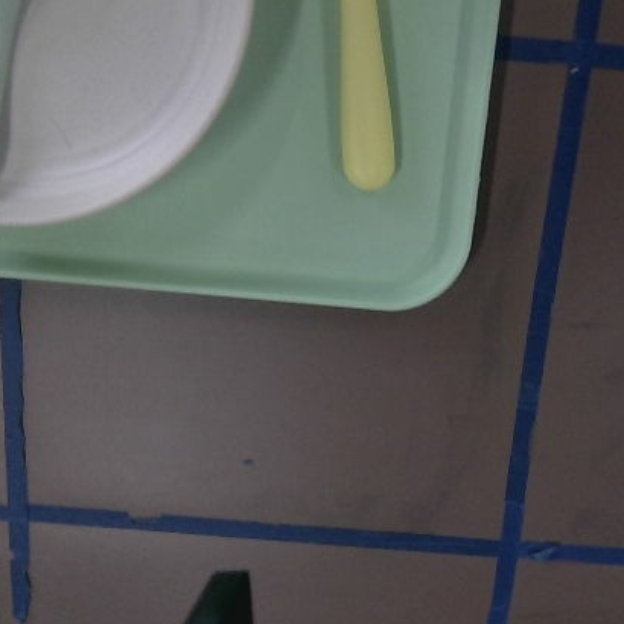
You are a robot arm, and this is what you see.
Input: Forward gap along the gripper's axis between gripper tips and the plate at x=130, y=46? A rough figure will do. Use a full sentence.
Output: The remaining forward travel before the fingers are even with the plate at x=130, y=46 is 14 centimeters.
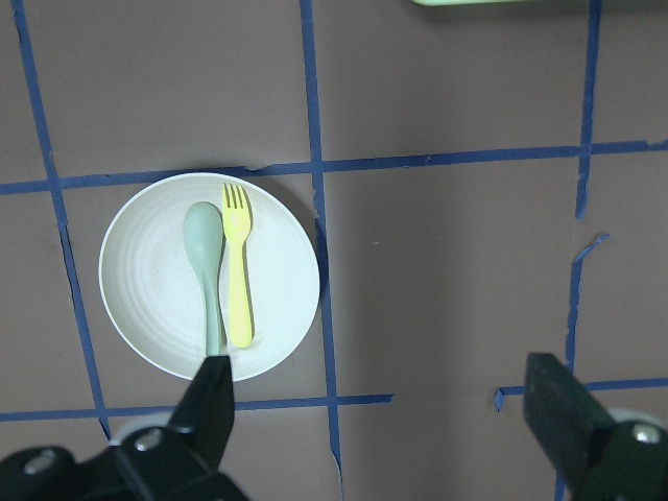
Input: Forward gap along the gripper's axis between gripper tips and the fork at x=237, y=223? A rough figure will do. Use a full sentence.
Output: The remaining forward travel before the fingers are even with the fork at x=237, y=223 is 28 centimeters.
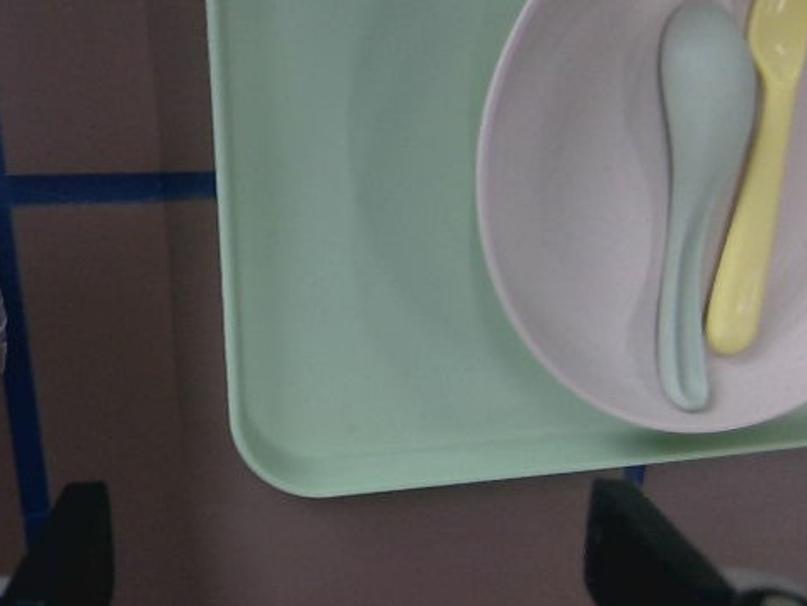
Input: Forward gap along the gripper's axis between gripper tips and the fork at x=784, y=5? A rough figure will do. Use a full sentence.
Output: The remaining forward travel before the fingers are even with the fork at x=784, y=5 is 16 centimeters.
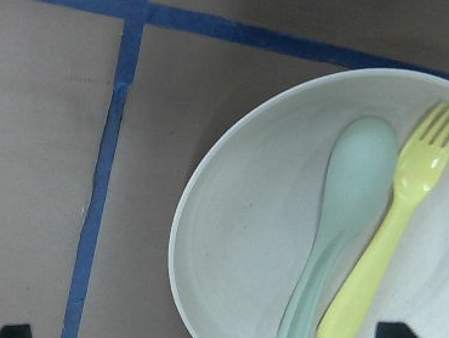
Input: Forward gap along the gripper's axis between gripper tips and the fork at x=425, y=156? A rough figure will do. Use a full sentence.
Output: The remaining forward travel before the fingers are even with the fork at x=425, y=156 is 15 centimeters.
